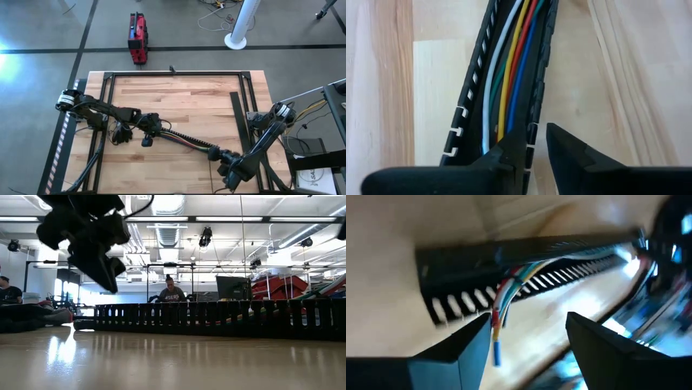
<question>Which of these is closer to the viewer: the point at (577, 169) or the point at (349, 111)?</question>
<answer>the point at (577, 169)</answer>
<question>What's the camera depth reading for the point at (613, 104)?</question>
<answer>171mm</answer>
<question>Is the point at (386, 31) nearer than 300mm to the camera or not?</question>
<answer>yes</answer>
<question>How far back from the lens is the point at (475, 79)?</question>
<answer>140mm</answer>
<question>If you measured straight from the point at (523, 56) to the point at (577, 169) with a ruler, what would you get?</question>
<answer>114mm</answer>
